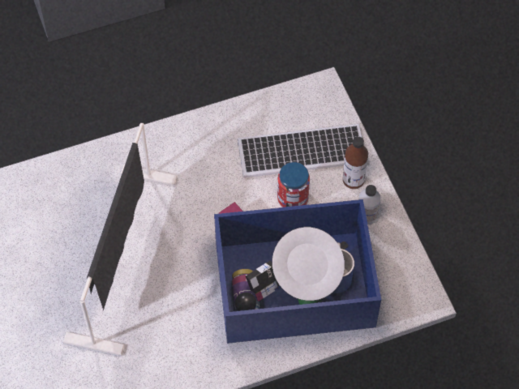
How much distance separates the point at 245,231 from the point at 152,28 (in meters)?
1.639

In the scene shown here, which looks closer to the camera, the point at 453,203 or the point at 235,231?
the point at 235,231

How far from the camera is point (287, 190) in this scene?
346.5 centimetres

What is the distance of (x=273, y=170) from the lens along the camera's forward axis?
3.609 meters

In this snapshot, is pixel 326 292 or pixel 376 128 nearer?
pixel 326 292

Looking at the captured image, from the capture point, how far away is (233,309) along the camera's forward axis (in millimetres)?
3398

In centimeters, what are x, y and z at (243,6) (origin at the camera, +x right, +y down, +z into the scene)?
(-6.1, -73.2, 491.1)

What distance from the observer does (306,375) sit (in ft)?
13.551

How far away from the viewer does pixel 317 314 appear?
128.26 inches

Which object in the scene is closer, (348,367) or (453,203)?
(348,367)

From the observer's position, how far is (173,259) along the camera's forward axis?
3479mm

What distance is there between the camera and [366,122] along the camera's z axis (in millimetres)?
4635

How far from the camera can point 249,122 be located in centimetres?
370.9

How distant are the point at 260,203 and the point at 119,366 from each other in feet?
2.026

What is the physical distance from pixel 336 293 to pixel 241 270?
0.267 m

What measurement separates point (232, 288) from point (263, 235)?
0.172 meters

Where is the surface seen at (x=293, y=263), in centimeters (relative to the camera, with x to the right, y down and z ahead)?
(9.1, 18.2, 333.0)
